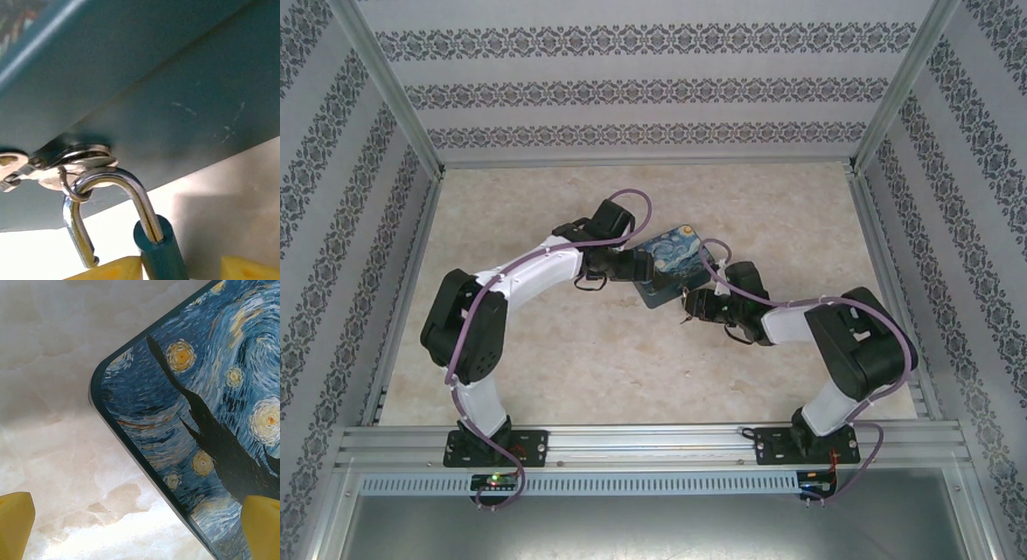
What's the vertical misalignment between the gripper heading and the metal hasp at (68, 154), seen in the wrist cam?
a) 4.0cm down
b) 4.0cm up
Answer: b
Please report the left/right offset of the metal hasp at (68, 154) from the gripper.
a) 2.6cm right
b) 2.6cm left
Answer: b
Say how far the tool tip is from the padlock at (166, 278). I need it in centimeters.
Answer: 0.8cm.
